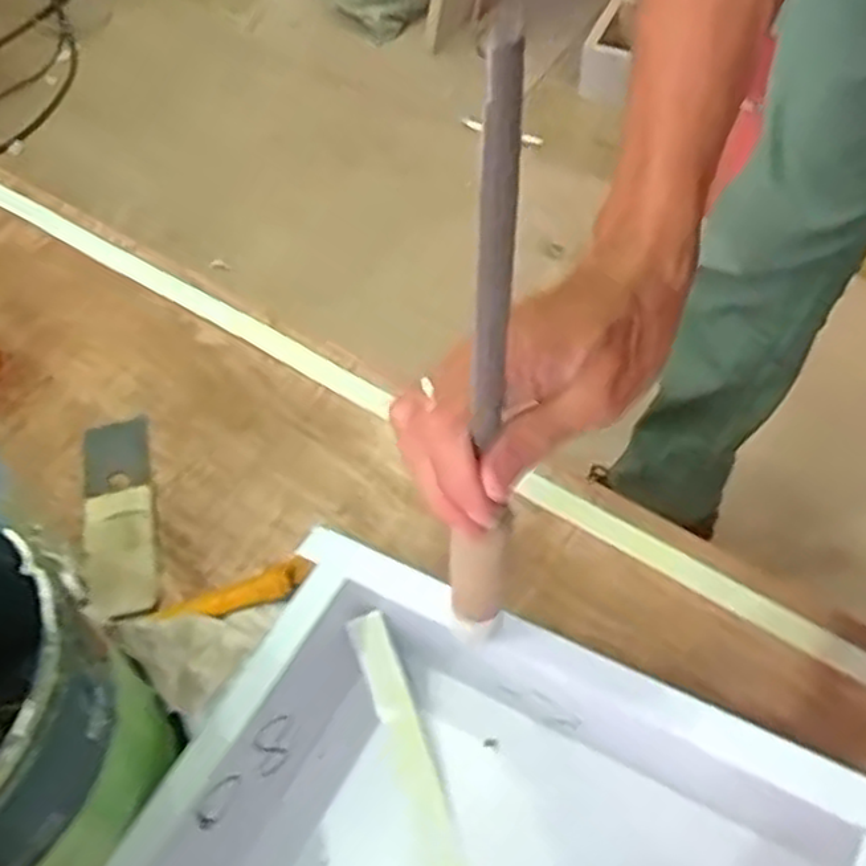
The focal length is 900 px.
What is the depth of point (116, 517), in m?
0.66
